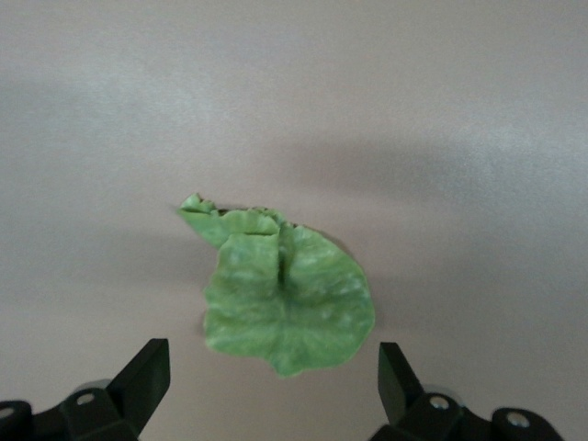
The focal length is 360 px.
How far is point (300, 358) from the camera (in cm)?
24.4
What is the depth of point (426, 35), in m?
0.20
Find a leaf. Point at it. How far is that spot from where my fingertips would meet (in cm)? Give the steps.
Where the fingertips would meet: pixel (274, 359), depth ~ 16.4 cm
Leaf: pixel (284, 294), depth ~ 23.2 cm
Forward = object depth - fingertip depth = 23.2 - 16.4 = 6.8 cm
Right of the fingertips ~ 0.2 cm
Down from the fingertips ~ -1.7 cm
Distance = sqrt(forward**2 + right**2 + down**2) = sqrt(6.8**2 + 0.2**2 + (-1.7)**2) = 7.0 cm
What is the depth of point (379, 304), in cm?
24.4
